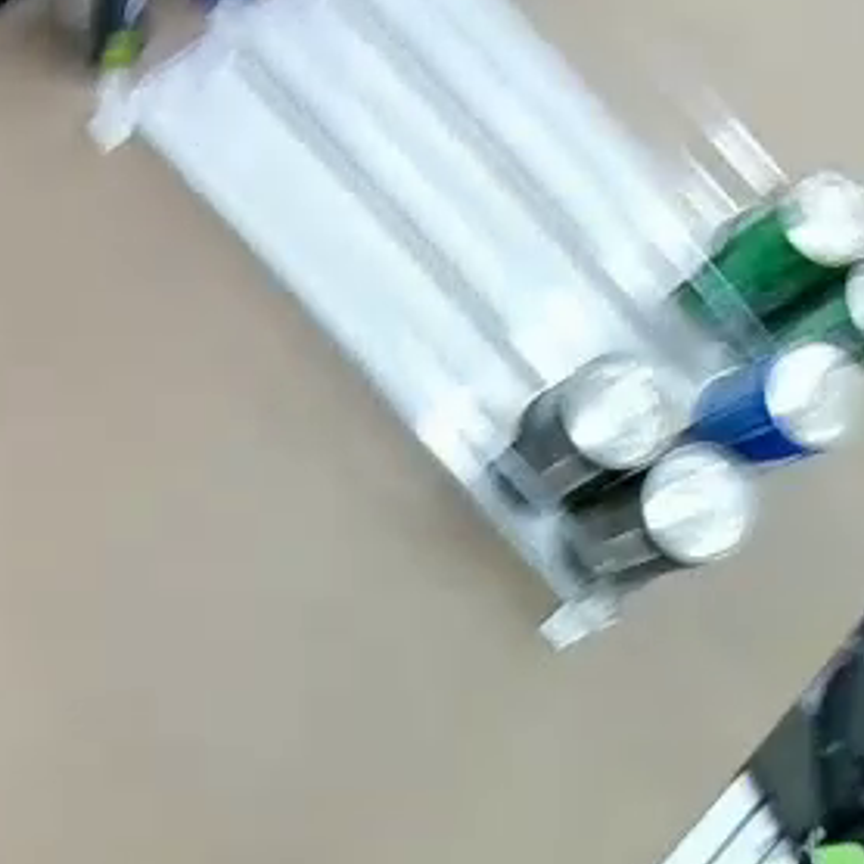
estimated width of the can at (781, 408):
4.6 cm
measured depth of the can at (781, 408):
47.7 cm
